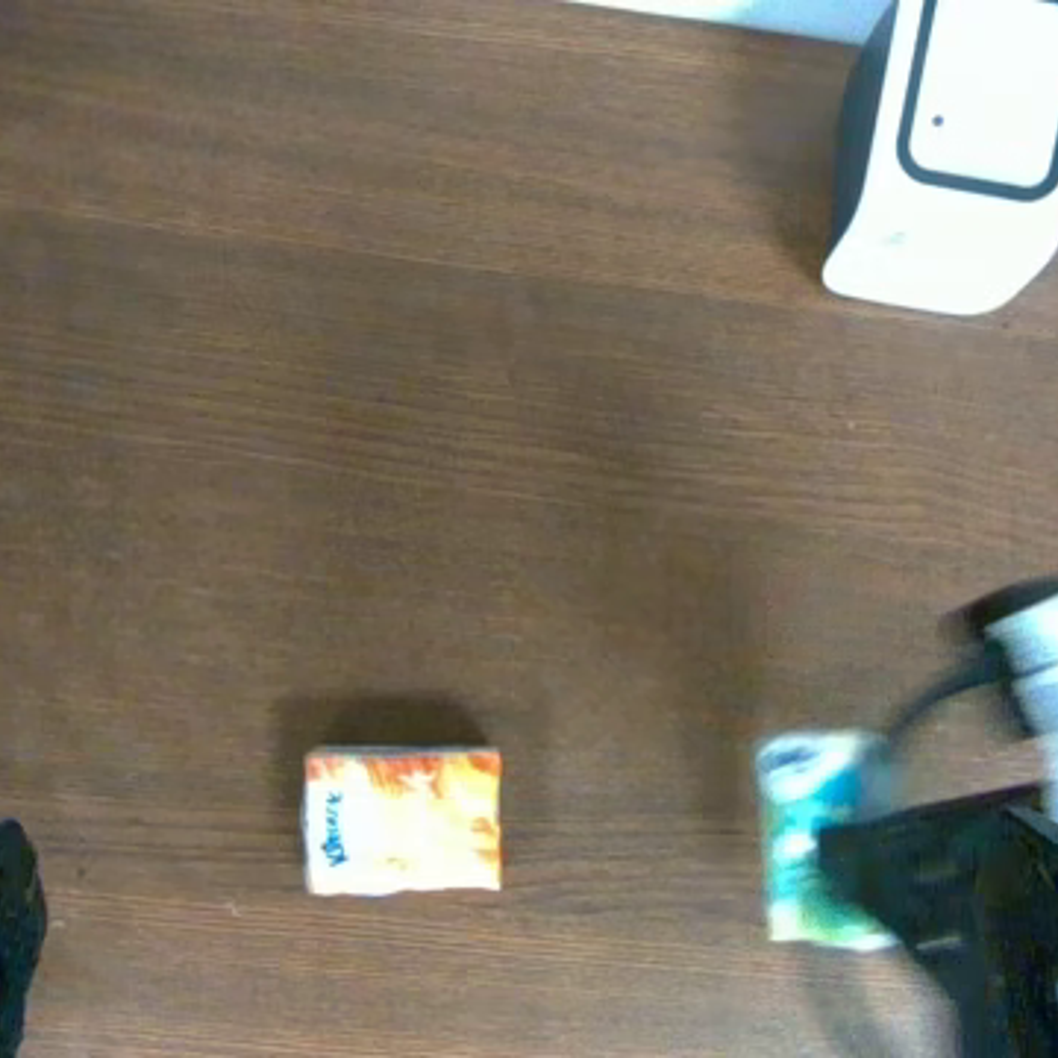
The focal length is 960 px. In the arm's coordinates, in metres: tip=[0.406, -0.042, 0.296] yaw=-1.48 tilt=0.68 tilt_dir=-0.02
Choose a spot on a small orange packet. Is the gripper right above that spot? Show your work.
Small orange packet: at (401, 821)
Going straight down, the gripper lands at: (449, 780)
Error right in the image ≈ -0.017 m
Error up in the image ≈ -0.015 m
Image right, in the arm's axes = (cos(yaw), sin(yaw)) = (cos(-1.48), sin(-1.48)) = (0.091, -0.996)
Image up, in the arm's axes = (-sin(yaw), cos(yaw)) = (0.996, 0.091)
Move = error right * image right + error up * image up = -0.017 * (0.091, -0.996) + (-0.015) * (0.996, 0.091) = (-0.016, 0.016) m
Goal = tip + move = (0.406, -0.042) + (-0.016, 0.016) = (0.390, -0.026) m
Distance to move = sqrt((-0.016)^2 + 0.016^2) = 0.023 m
Lined up (within 0.02 m)? 0.023 >= 0.02, so no
